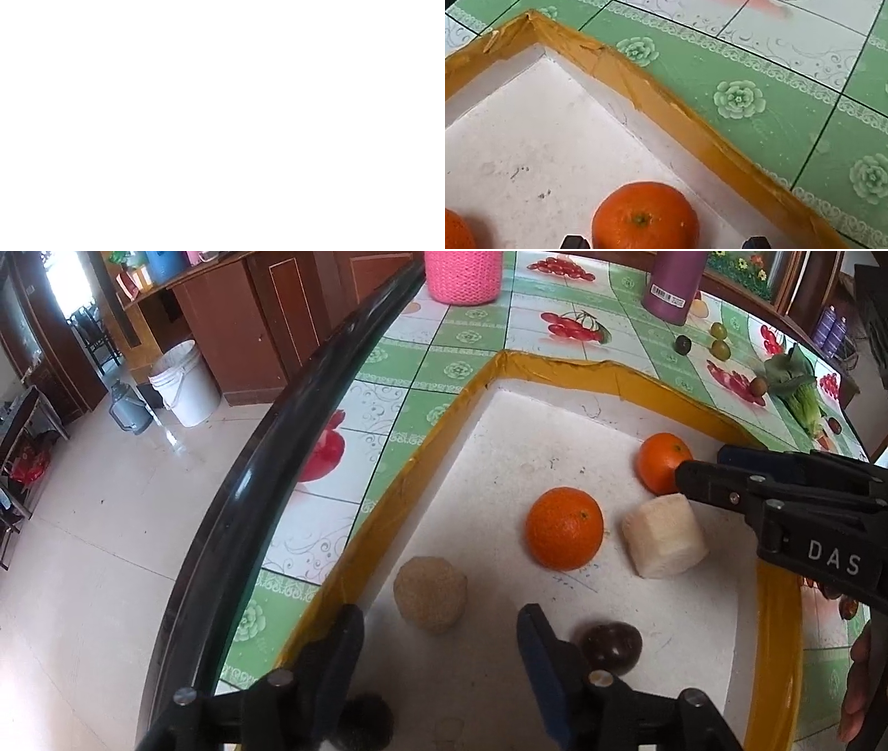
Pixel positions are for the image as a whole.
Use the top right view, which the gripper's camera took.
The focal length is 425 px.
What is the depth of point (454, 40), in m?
0.23
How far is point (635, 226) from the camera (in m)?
0.13
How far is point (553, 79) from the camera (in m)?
0.20
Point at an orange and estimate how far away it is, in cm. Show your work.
Location: (646, 233)
Opposite edges: (590, 234), (700, 234)
Apparent size = 700 − 590 = 110 px
Physical size ≈ 3.5 cm
Depth = focal length × physical size ÷ apparent size = 425 × 3.5 ÷ 110 = 13.5 cm
